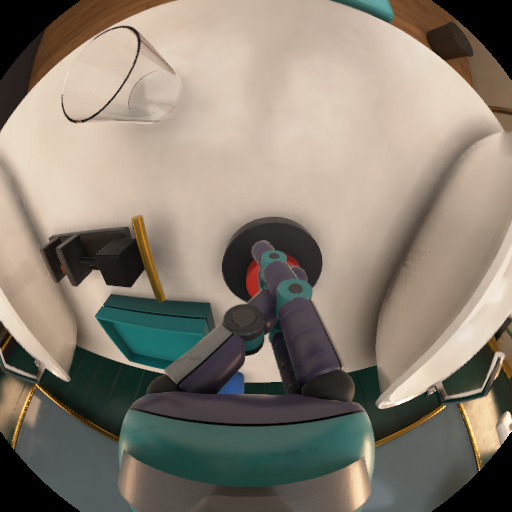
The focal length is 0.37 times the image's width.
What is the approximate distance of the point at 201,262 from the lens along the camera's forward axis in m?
0.214

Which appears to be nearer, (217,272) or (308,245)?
(308,245)

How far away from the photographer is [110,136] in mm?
131

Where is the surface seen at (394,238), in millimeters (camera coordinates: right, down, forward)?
(183, -23, 199)

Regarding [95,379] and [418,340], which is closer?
[418,340]

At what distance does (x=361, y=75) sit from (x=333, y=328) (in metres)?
0.358

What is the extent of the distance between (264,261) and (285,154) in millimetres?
116

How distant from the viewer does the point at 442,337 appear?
0.090m

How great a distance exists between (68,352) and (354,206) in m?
0.607

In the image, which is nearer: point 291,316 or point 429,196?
point 291,316

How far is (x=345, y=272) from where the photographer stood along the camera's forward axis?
0.735 ft

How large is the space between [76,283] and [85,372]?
1.084 meters

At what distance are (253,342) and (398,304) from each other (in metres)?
0.222

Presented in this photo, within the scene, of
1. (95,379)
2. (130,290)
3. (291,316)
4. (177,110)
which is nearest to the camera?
(291,316)

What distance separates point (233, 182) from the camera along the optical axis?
0.169 meters

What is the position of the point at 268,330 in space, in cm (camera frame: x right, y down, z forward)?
(0.5, 3.2, 7.7)

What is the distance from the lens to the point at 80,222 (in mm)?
179

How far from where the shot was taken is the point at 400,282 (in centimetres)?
19.7

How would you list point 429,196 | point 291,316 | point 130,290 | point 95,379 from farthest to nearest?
1. point 95,379
2. point 130,290
3. point 429,196
4. point 291,316

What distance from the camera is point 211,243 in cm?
20.1

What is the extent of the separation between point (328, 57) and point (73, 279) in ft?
1.283

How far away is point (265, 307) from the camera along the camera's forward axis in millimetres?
78

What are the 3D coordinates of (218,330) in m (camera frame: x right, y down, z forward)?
(-0.014, 0.028, 0.066)
